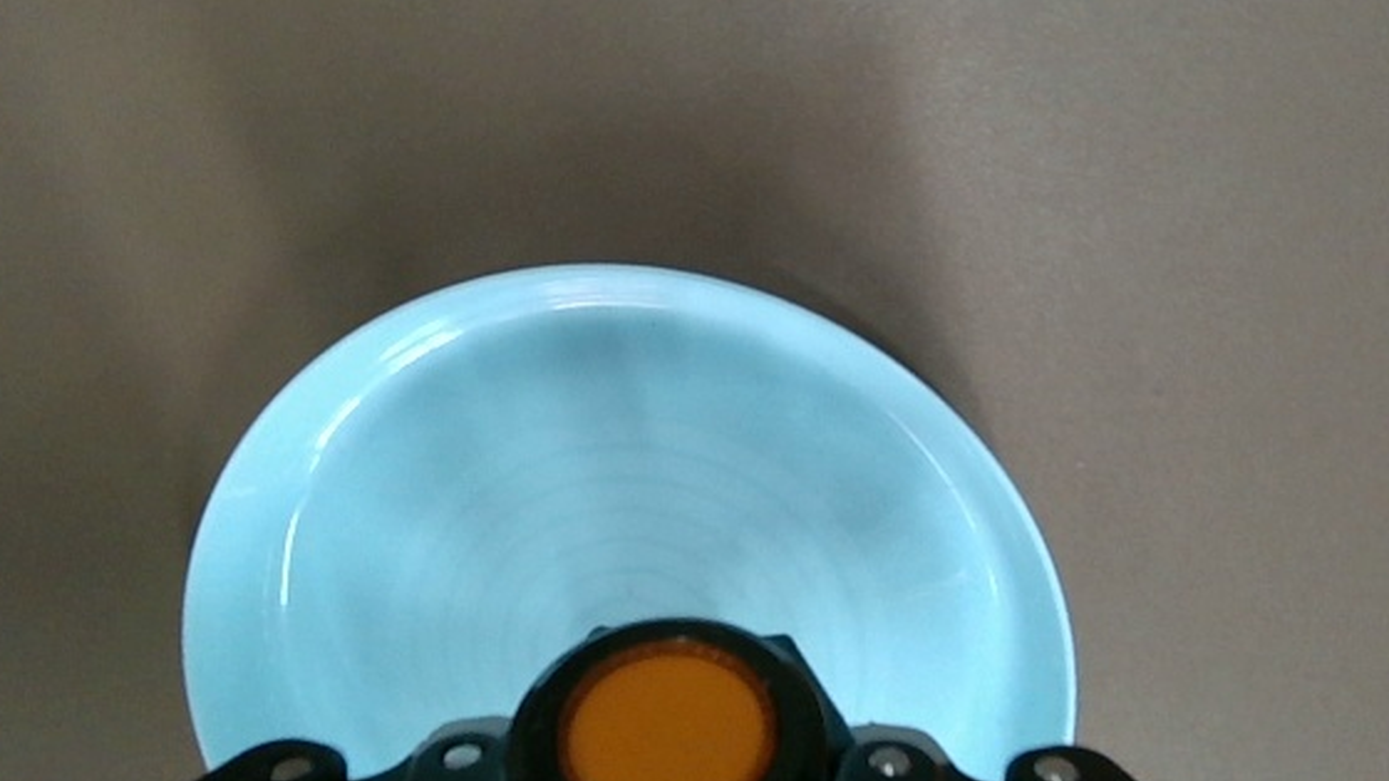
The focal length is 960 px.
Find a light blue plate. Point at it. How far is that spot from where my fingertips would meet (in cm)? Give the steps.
Where the fingertips would meet: pixel (699, 688), depth ≈ 16.4 cm
Light blue plate: pixel (539, 457), depth ≈ 19.9 cm
Ahead = object depth − fingertip depth = 19.9 − 16.4 = 3.5 cm
Right of the fingertips ≈ -3.6 cm
Down from the fingertips ≈ -3.5 cm
Total distance = √(ahead² + right² + down²) = √(3.5² + (-3.6)² + (-3.5)²) = 6.1 cm
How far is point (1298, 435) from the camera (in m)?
0.19
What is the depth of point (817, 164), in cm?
18.6
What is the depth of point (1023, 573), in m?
0.19
